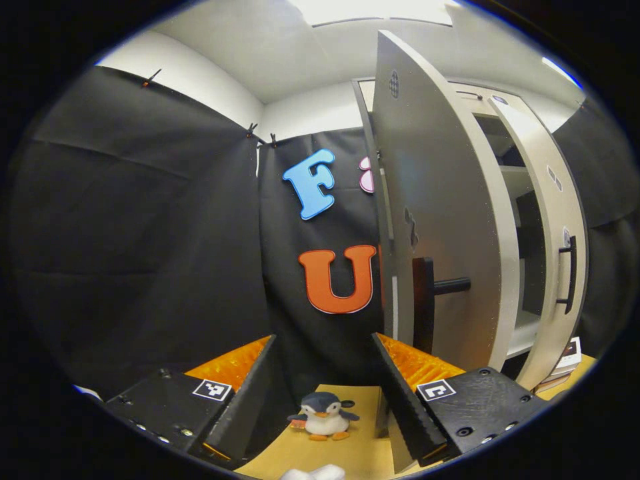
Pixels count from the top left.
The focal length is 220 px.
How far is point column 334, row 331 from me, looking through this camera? approximately 84.1 cm
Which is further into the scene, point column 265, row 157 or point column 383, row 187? point column 265, row 157
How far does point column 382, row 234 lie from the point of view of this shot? approximately 32.1 cm
